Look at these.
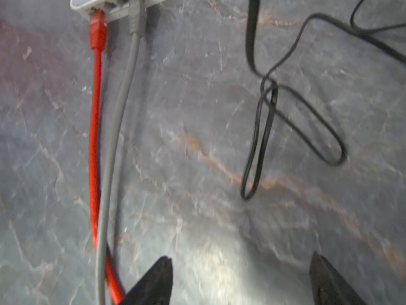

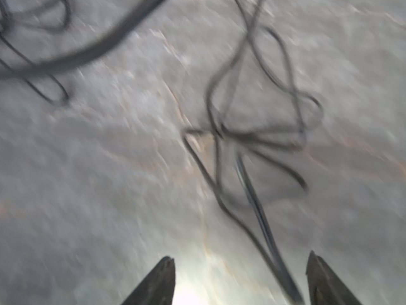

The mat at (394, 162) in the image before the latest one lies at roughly 10 centimetres from the camera.
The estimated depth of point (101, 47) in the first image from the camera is 21 centimetres.
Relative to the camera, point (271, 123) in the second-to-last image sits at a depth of 13 centimetres.
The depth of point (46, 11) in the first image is 28 centimetres.
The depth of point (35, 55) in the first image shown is 27 centimetres.
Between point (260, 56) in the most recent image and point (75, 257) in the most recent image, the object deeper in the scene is point (75, 257) in the most recent image.
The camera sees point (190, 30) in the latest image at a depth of 14 centimetres.
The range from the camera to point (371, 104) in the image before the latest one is 11 centimetres.
